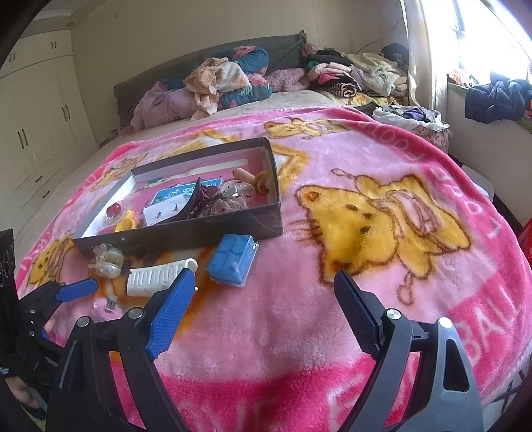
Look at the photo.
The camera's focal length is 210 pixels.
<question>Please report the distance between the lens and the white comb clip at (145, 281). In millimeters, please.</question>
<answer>156 mm from the camera.</answer>
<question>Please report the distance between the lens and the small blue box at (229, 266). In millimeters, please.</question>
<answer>162 mm from the camera.</answer>
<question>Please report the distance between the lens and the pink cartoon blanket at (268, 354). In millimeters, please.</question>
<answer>124 mm from the camera.</answer>
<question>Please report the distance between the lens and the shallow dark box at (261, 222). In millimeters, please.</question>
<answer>194 mm from the camera.</answer>
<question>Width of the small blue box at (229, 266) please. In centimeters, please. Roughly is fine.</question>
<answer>Approximately 3 cm.</answer>
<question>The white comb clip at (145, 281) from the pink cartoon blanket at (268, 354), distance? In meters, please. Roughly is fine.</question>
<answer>Just about 0.12 m.</answer>
